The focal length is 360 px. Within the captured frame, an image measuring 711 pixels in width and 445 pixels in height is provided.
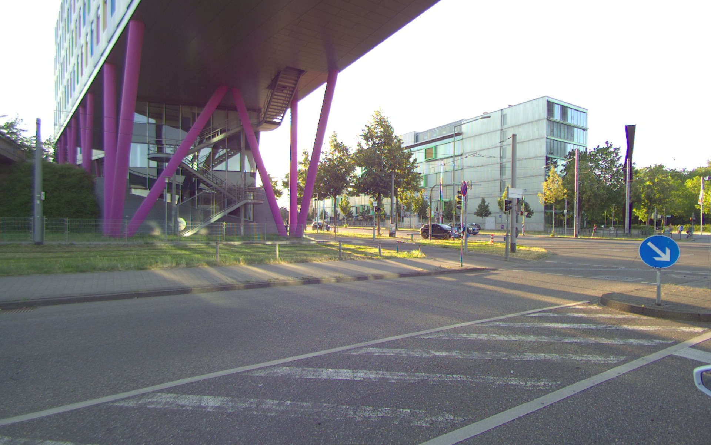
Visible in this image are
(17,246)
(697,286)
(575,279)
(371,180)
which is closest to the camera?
(697,286)

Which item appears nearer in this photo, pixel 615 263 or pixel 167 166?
pixel 615 263

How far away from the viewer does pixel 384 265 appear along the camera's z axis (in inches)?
511

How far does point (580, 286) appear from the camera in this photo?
31.1ft

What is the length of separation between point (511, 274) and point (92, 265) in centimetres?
1259

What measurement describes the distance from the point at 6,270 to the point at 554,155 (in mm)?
84092

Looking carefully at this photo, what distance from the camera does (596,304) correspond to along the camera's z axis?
716 centimetres

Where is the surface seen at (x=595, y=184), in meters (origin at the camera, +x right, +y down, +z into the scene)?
(39.43, -6.51, 60.63)

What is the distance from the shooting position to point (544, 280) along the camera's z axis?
34.4 ft

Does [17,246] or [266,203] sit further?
[266,203]

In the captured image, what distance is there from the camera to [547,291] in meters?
8.63

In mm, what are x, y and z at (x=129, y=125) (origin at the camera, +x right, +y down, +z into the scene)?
(-14030, -5893, 22346)

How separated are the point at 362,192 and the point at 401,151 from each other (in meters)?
6.61

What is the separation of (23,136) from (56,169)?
33506mm

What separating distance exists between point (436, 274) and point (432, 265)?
1.52 metres

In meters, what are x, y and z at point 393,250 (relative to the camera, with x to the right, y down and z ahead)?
(1.87, 1.31, 19.46)

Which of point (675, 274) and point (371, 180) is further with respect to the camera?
point (371, 180)

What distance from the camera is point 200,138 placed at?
112ft

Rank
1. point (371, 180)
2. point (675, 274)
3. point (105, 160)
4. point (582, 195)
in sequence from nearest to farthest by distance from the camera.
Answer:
point (675, 274)
point (105, 160)
point (371, 180)
point (582, 195)

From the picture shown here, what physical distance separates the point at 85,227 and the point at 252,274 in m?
25.2

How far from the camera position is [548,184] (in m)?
40.0

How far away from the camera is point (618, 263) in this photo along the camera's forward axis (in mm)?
14926

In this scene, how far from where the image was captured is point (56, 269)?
32.4ft
